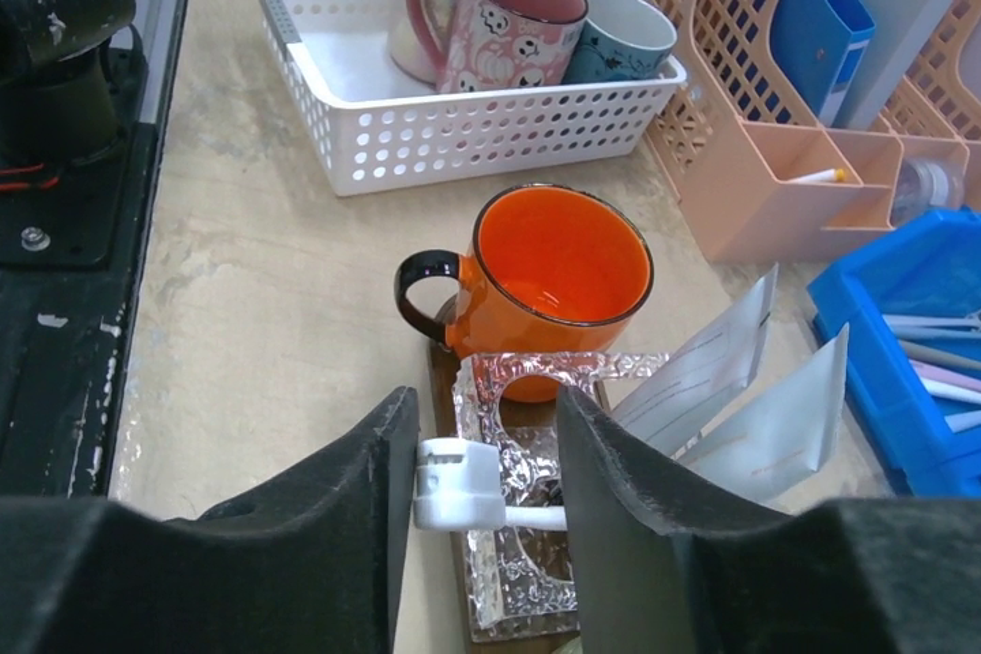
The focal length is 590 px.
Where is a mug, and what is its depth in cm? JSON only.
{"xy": [552, 271], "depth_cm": 34.2}
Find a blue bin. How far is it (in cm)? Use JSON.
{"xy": [965, 262], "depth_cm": 43.3}
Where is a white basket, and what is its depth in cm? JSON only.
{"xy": [399, 136], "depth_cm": 37.9}
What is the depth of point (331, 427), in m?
0.323
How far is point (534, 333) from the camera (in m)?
0.263
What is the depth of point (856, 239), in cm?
49.1
